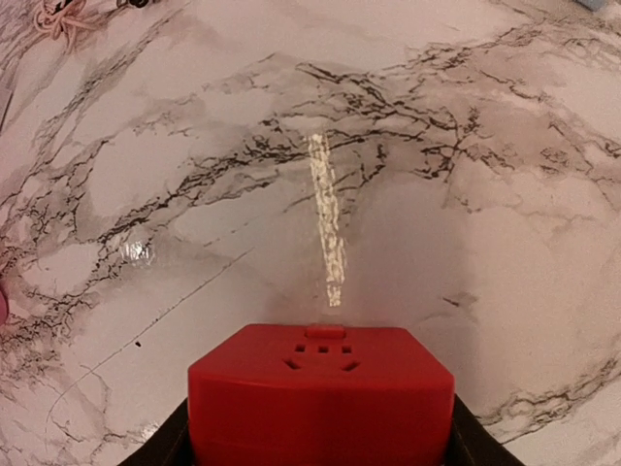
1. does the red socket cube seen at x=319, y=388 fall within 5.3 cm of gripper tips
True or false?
True
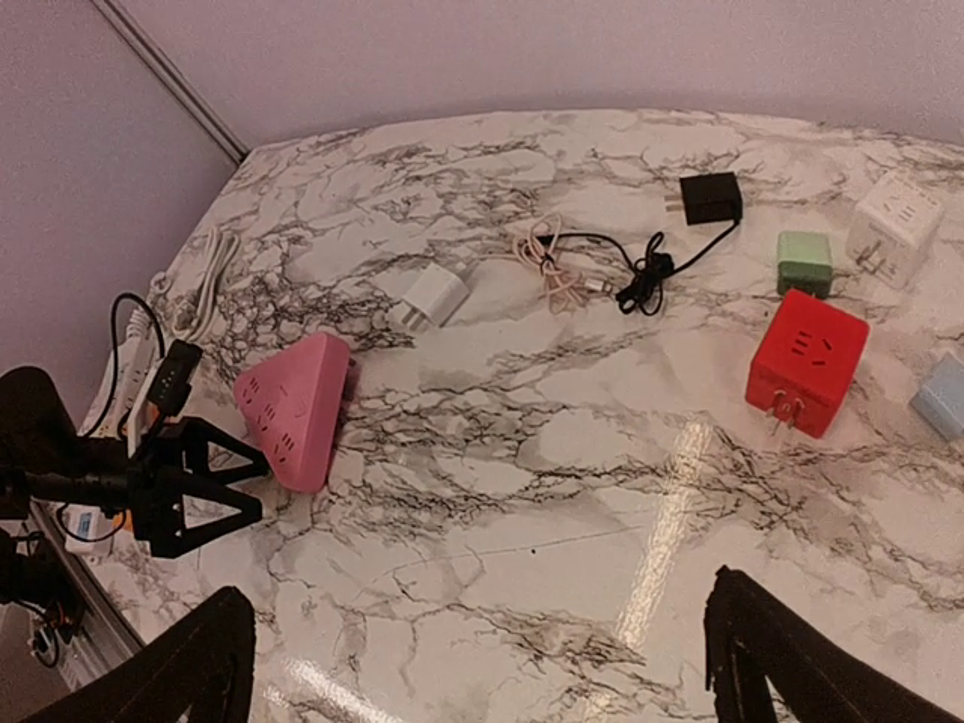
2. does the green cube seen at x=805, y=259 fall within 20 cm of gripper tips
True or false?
False
